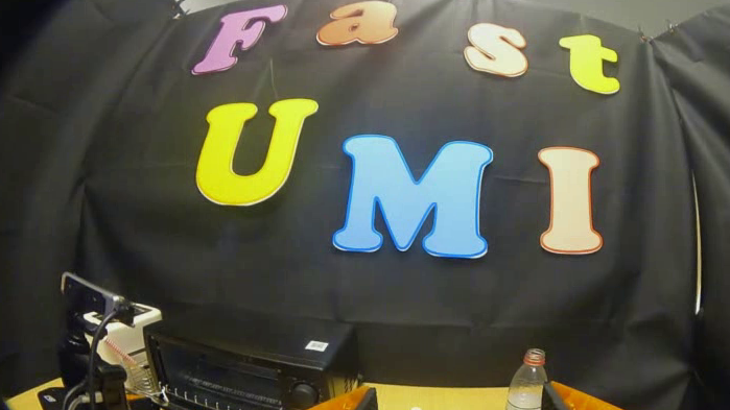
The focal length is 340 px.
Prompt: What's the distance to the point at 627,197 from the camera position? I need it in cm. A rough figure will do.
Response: 64 cm from the camera.

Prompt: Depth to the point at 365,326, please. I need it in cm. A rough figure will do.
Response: 64 cm, roughly.

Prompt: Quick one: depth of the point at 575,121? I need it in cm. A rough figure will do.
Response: It's 70 cm away.

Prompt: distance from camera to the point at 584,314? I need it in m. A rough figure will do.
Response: That's 0.59 m.

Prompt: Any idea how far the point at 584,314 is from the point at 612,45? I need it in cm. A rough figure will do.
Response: Close to 99 cm.

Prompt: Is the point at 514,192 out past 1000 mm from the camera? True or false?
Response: False.

